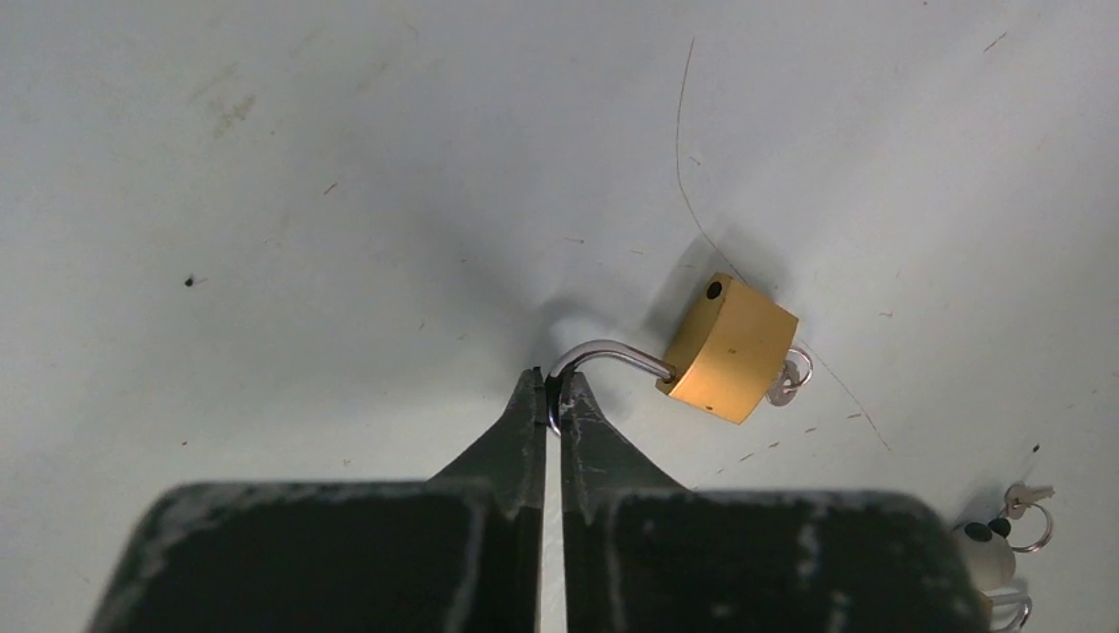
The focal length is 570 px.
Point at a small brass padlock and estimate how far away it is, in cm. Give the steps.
Pixel: (733, 343)
Endpoints: (701, 408), (764, 297)
Size in the image = sqrt((764 - 701)**2 + (408 - 297)**2) = 128 px
True size ~ 3.5 cm
Depth = focal length * true size / size in the image = 570 * 3.5 / 128 = 15.6 cm
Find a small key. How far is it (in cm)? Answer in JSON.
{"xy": [1023, 495], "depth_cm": 25.3}
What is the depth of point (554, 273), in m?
0.146
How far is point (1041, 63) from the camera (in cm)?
18.5
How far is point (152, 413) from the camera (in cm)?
12.3
